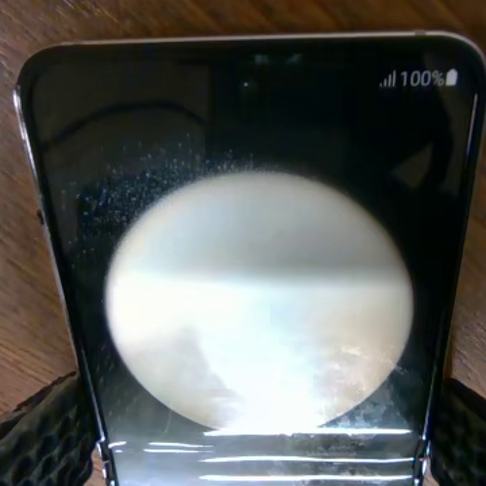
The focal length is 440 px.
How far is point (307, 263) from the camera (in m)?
0.077
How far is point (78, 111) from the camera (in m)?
0.069
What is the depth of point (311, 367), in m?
0.085
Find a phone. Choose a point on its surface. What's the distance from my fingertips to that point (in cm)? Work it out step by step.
Where the fingertips would meet: at (265, 399), depth: about 9.5 cm
Phone: at (307, 122), depth: about 6.8 cm
Ahead = object depth - fingertip depth = 6.8 - 9.5 = -2.7 cm
Right of the fingertips: about 0.7 cm
Down from the fingertips: about -5.3 cm
Total distance = sqrt(ahead^2 + right^2 + down^2) = sqrt((-2.7)^2 + 0.7^2 + (-5.3)^2) = 6.0 cm
